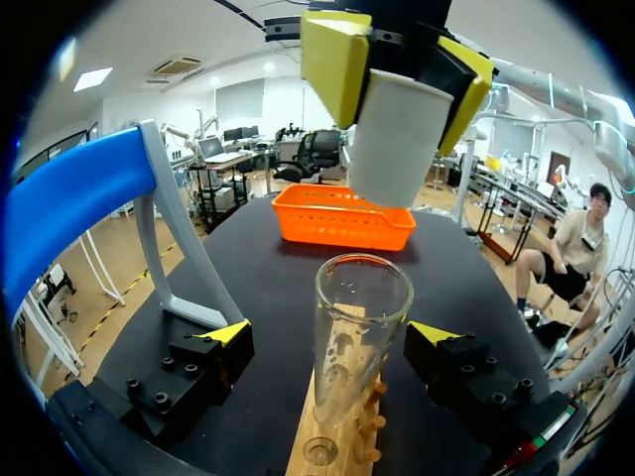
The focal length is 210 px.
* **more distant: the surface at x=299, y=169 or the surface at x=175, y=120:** The surface at x=175, y=120
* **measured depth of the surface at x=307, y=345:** 0.8 ft
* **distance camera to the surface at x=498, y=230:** 7.9 ft
